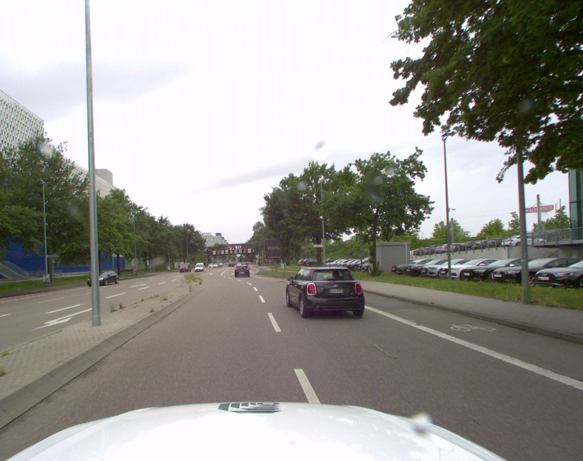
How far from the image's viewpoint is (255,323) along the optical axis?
899cm

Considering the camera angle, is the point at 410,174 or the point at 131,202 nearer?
the point at 410,174

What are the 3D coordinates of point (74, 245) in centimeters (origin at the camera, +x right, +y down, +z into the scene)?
(-3201, 210, 5086)

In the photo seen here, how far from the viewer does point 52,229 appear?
146 ft

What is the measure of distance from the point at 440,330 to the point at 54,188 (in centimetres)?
4546

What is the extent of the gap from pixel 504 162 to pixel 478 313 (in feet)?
20.4

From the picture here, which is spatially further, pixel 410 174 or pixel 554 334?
pixel 410 174

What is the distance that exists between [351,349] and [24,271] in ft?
197

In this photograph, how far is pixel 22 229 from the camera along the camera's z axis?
3141 cm

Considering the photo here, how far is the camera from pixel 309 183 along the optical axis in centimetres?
4845

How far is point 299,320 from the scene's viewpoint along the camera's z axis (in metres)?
9.57

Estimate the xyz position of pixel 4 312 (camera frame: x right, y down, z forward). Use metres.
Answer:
(-11.69, 3.27, 13.55)

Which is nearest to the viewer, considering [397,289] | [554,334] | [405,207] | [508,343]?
[508,343]

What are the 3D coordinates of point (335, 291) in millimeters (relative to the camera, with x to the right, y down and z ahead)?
(1053, 1551, 9534)

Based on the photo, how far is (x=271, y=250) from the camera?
169 feet

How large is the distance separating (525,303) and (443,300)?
230 cm

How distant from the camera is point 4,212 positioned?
27790 millimetres

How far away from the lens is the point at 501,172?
13.9 metres

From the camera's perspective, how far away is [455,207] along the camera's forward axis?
22539 millimetres

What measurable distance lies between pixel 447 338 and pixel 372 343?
162 cm

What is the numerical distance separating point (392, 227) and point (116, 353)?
22.9m

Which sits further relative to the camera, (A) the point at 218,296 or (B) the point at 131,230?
(B) the point at 131,230

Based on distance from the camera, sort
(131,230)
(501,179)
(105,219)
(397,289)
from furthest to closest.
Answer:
(131,230), (105,219), (397,289), (501,179)
